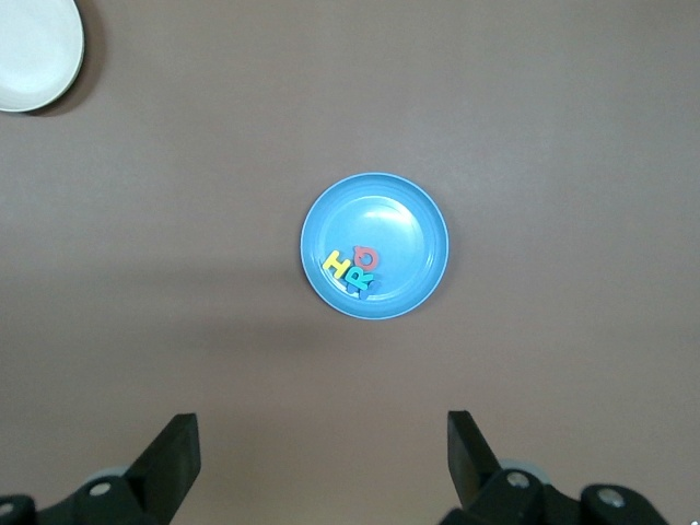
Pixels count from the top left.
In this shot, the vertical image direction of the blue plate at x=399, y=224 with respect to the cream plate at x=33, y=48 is down.
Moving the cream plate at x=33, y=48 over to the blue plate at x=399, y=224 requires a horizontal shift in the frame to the right.
